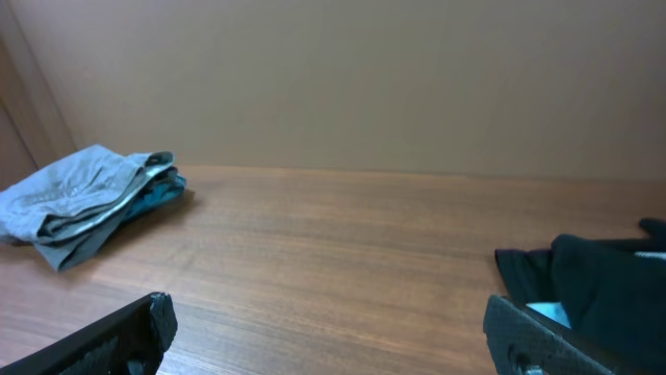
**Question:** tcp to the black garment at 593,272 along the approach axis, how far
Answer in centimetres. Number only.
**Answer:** 20.3

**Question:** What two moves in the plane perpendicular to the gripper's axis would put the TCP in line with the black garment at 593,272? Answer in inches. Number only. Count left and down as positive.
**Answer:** (-10.5, 5.9)

